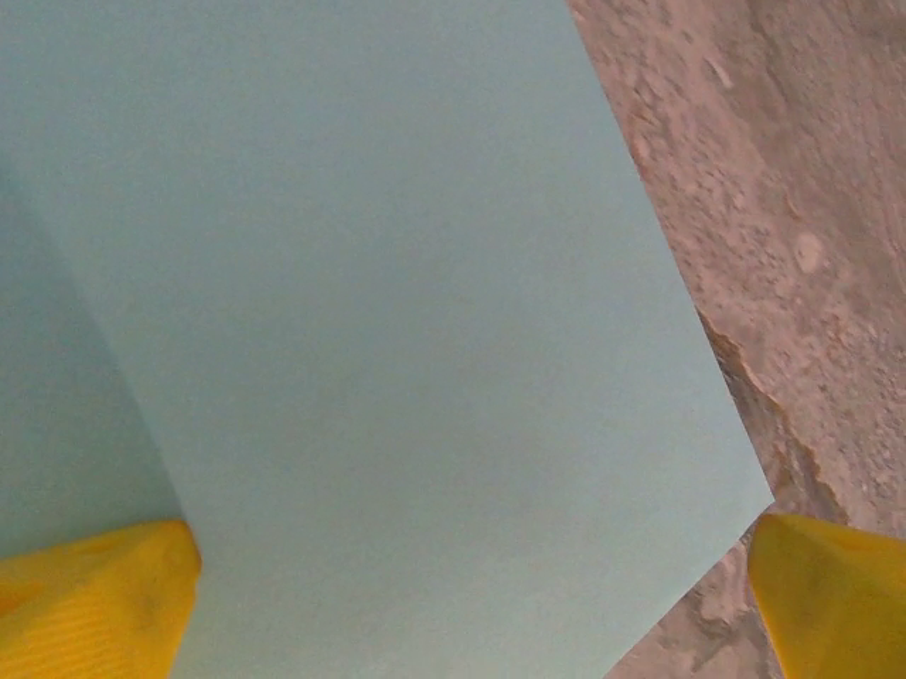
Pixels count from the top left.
**Question:** in my own camera frame should I move up or down so I'm pointing straight at the paper at 357,234
**Answer:** up

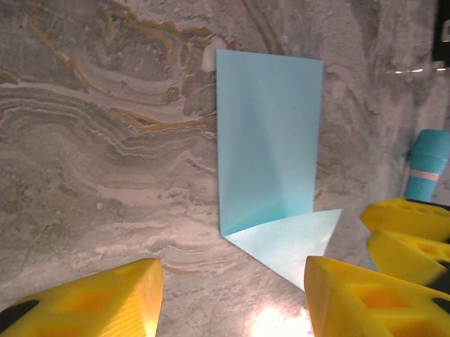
**Question:** in my own camera frame should I move up or down so I'm pointing straight at the paper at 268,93
**Answer:** up

